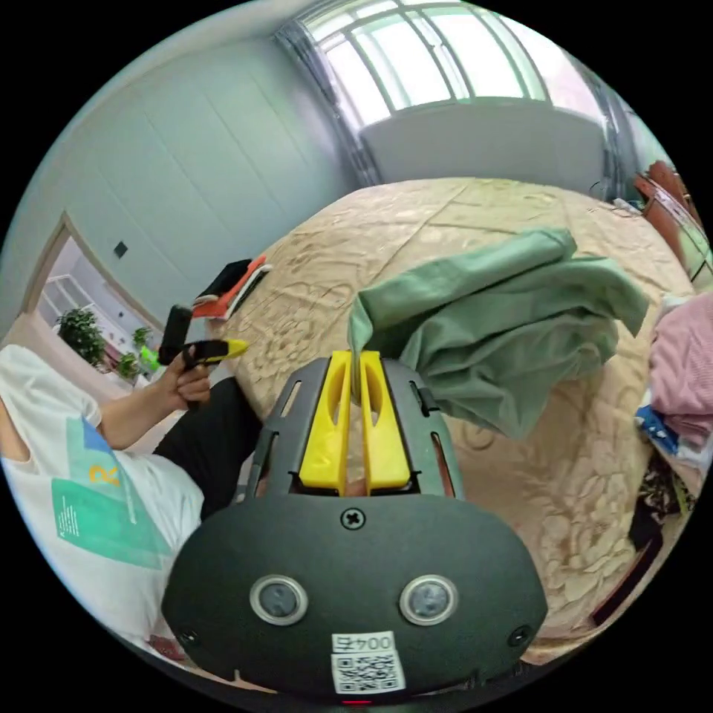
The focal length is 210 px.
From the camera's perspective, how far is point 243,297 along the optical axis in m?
0.856

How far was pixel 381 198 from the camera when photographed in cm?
106.2

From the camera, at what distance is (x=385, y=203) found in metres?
0.964

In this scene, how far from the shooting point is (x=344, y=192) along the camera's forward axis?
1915mm

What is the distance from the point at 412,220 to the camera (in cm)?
70.0

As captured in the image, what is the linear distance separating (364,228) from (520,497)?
1006 mm

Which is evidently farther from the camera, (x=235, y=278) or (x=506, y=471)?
(x=235, y=278)

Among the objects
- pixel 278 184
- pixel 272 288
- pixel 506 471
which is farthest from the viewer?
pixel 278 184

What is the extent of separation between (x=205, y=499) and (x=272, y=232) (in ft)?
6.783

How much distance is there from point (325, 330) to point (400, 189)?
125.7 centimetres

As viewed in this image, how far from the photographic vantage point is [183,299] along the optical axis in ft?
4.365

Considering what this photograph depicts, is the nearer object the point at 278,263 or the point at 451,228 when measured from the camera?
the point at 451,228

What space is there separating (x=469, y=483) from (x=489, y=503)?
1.55 inches

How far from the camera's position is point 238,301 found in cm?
83.7

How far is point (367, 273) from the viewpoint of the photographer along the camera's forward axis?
0.574m

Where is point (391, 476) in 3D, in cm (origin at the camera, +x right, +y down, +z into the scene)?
(1.1, 3.7, 6.1)

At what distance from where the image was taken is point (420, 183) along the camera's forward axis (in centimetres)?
105.3

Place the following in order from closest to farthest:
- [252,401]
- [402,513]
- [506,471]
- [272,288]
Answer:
[402,513]
[506,471]
[252,401]
[272,288]

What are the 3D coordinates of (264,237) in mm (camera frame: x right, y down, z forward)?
(-879, -1161, 1607)

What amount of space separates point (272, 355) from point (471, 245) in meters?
0.637

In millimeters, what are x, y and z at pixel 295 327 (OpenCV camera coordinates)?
(-177, -98, 557)

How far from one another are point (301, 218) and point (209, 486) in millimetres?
2250
